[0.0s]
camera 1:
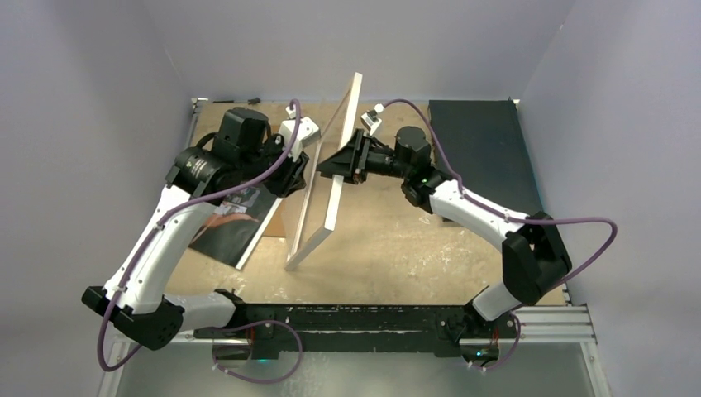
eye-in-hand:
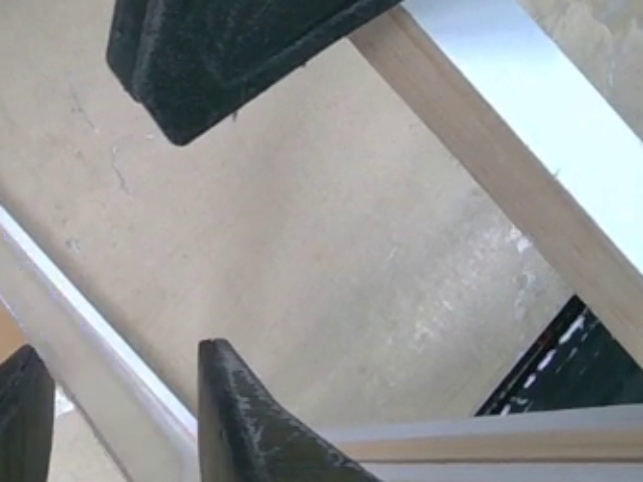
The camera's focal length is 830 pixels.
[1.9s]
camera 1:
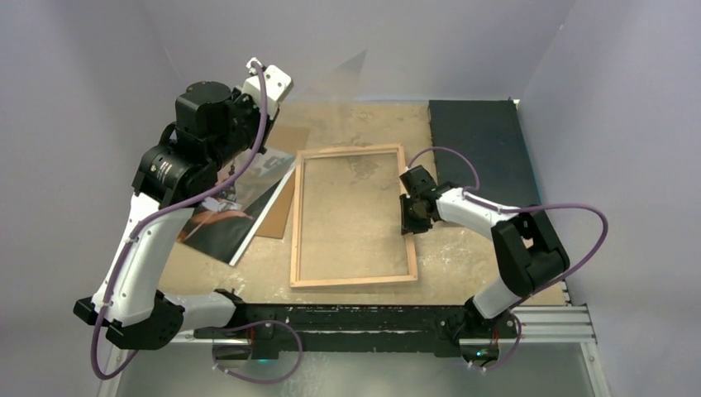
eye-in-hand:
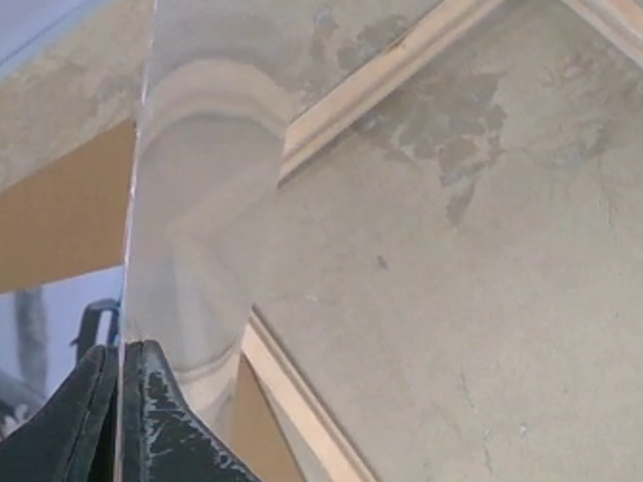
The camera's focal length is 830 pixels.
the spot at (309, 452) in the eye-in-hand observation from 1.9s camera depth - 0.546 m
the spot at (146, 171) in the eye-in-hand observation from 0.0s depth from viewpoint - 0.432 m
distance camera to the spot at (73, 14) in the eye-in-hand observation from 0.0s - 0.422 m
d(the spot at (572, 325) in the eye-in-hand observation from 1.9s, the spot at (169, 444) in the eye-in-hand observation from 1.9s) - 0.490 m
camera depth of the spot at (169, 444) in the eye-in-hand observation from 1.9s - 0.092 m
